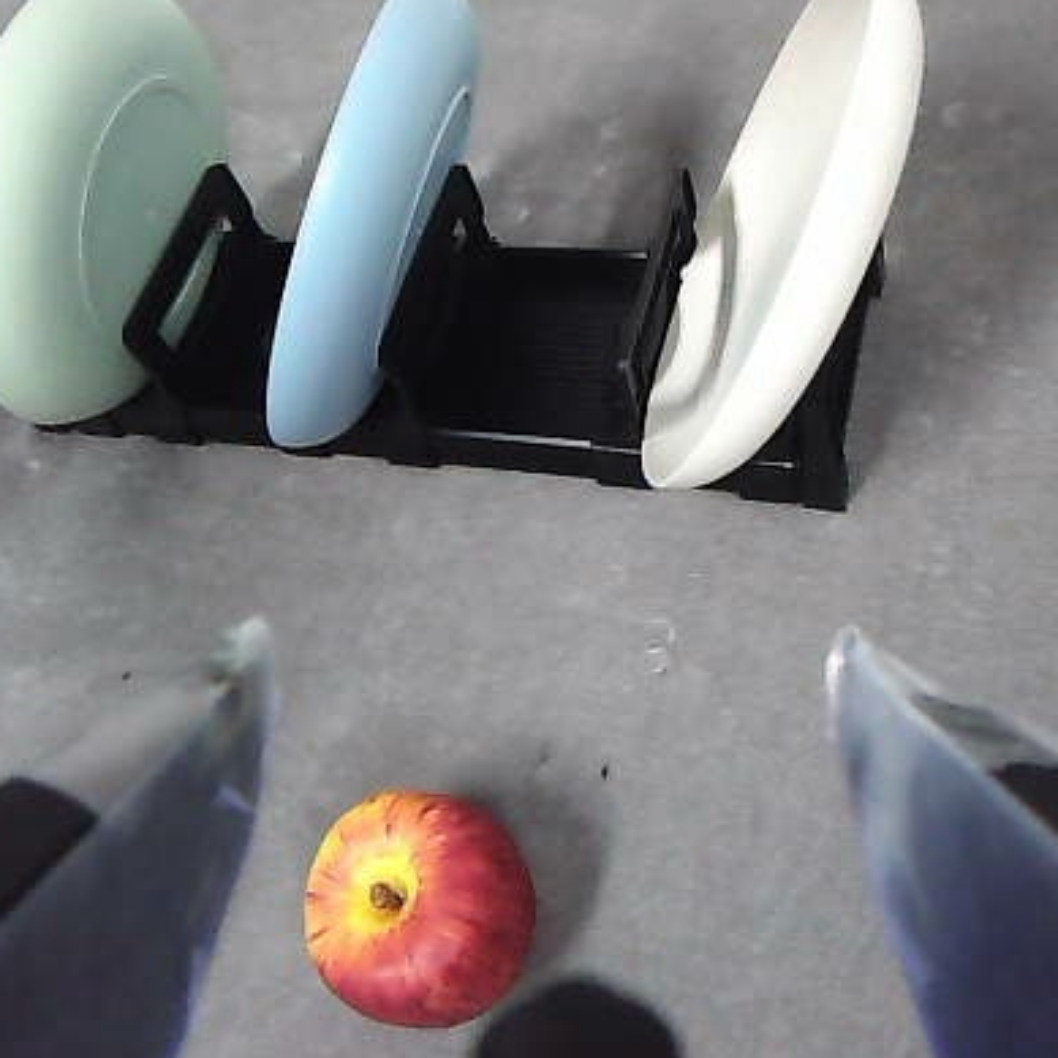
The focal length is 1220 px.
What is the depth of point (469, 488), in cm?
52.6
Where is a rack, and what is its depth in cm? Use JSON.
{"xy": [537, 363], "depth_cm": 54.7}
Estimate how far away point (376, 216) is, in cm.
40.4
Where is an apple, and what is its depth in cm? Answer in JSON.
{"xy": [420, 907], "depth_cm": 37.2}
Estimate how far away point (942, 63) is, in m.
0.583
